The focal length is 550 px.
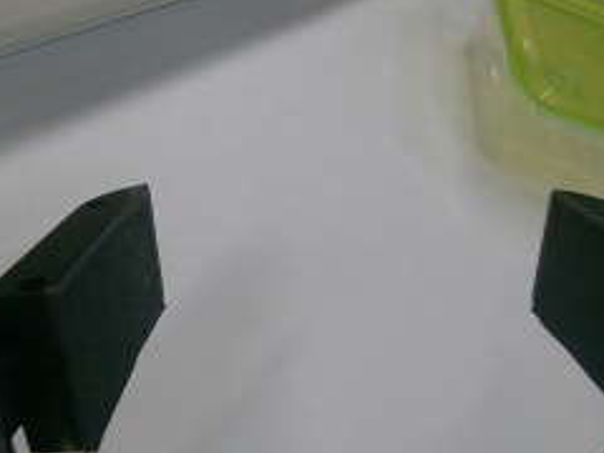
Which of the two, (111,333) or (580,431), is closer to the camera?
(111,333)

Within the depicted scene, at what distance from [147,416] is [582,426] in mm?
165

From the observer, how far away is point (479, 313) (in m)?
0.230

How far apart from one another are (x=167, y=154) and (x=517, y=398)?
0.564 ft

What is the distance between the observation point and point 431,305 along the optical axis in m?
0.225

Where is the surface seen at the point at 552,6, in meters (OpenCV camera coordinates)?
(0.157, -0.138, 0.340)

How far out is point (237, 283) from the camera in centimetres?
20.3

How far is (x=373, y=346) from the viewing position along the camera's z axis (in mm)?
204

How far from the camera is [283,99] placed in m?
0.276

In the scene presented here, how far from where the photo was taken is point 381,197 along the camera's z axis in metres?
0.255

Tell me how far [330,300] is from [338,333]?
0.014 metres

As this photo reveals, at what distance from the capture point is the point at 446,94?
0.326 meters

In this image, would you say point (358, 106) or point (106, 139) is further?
point (358, 106)

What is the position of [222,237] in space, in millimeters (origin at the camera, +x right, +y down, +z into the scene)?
(-31, 5, 214)

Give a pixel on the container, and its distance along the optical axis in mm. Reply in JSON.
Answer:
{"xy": [582, 59], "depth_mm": 308}

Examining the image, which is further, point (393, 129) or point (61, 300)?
point (393, 129)

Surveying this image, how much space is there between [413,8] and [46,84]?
0.252 meters

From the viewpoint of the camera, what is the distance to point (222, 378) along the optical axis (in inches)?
7.06
